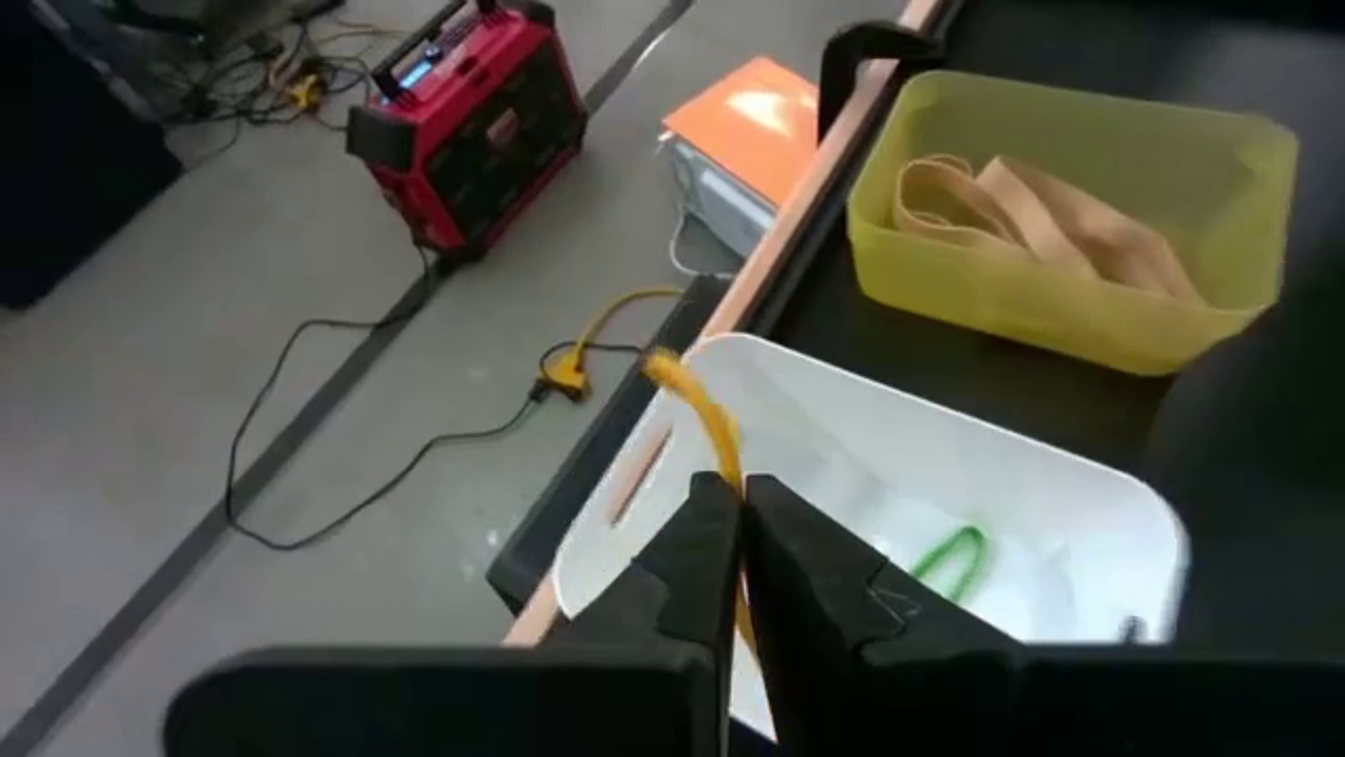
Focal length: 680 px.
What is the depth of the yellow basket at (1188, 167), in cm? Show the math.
Physical size ≈ 14.0 cm
Opposite edges: (1048, 347), (1086, 93)
Apparent size = √((1086 - 1048)² + (347 - 93)²) = 257 px
Depth = focal length · physical size / apparent size = 680 · 14.0 / 257 = 37.0 cm
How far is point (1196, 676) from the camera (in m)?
0.03
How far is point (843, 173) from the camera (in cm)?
45.0
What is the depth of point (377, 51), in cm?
217.4
